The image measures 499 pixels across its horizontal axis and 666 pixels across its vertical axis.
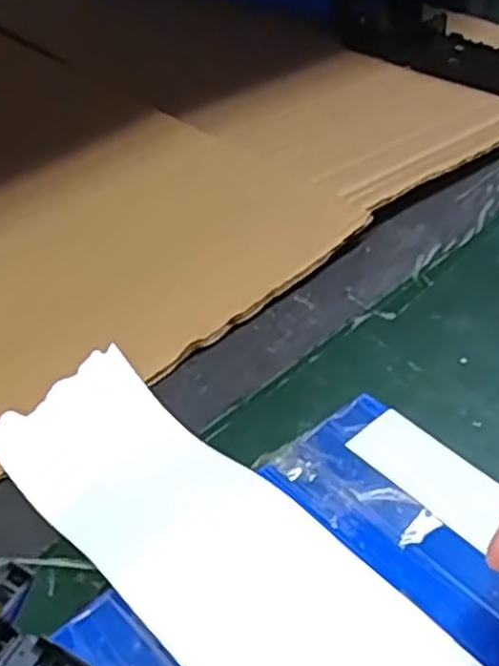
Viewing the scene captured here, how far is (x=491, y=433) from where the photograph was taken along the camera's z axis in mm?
308

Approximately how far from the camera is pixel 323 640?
232 millimetres

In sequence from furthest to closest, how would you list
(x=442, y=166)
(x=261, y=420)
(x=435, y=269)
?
(x=442, y=166)
(x=435, y=269)
(x=261, y=420)

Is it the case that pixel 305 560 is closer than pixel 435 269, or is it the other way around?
pixel 305 560

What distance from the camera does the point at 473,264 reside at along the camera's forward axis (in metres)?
0.396

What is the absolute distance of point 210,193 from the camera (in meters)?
0.439

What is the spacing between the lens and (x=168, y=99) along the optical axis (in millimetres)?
730

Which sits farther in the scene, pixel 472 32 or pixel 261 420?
pixel 472 32

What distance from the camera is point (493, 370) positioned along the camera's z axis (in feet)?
1.086

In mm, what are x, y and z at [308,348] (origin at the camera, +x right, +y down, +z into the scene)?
(28, 7, 346)

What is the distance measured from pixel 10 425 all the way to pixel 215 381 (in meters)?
0.087

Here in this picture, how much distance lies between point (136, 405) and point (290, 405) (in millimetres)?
66

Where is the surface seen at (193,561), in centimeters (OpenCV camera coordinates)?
(-1.9, 7.7, 25.4)

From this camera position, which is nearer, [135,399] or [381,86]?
[135,399]

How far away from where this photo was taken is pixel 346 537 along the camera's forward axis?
259 mm

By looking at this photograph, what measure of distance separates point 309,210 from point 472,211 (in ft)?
0.344

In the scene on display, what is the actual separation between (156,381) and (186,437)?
1.35 inches

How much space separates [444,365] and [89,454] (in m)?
0.162

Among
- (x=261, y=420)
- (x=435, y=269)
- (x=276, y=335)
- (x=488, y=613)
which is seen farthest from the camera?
(x=435, y=269)

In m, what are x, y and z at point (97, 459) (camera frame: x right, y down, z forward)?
(-0.059, 0.049, 0.295)

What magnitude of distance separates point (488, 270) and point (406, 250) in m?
0.046

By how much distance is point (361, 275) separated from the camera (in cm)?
38.4

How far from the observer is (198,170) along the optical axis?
455 millimetres
